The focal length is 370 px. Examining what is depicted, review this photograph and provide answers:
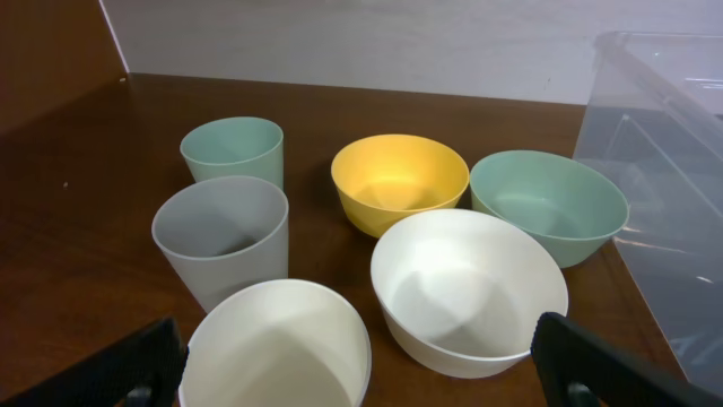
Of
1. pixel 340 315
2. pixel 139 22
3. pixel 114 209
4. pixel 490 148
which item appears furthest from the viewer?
pixel 139 22

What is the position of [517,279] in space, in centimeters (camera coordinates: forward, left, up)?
(25.2, -10.6, -5.2)

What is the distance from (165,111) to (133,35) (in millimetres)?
192

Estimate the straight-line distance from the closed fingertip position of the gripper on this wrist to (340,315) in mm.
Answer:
81

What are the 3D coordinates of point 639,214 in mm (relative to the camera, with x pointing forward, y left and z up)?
(272, -207, -7)

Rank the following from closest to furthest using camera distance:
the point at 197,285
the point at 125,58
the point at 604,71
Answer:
the point at 197,285
the point at 604,71
the point at 125,58

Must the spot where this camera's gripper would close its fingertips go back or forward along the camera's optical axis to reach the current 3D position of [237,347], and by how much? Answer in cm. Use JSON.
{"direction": "forward", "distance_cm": 8.3}

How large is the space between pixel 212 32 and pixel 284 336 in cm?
55.3

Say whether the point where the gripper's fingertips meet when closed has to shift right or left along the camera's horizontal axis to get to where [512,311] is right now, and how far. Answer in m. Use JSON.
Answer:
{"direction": "right", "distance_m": 0.103}

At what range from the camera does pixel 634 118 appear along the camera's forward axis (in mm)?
275

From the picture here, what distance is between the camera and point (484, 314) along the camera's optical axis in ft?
0.836

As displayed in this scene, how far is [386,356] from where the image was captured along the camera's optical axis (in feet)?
0.778

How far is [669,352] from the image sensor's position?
9.32 inches

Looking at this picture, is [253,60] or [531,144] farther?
[253,60]

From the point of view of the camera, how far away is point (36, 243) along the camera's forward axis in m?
0.318

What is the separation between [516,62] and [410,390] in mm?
481

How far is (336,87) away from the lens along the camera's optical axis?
0.594 m

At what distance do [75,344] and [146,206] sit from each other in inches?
5.84

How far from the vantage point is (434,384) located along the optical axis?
0.223m

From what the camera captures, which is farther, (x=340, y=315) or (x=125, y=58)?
(x=125, y=58)

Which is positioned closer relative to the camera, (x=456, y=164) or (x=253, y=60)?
(x=456, y=164)

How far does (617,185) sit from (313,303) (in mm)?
276

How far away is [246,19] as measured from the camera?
0.557 m

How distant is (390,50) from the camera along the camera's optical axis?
0.547 meters

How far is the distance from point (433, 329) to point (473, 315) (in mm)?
31

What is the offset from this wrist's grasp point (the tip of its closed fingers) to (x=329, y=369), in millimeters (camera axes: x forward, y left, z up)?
(107, 18, -57)

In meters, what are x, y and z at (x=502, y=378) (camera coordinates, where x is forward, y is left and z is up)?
(0.226, -0.086, -0.108)
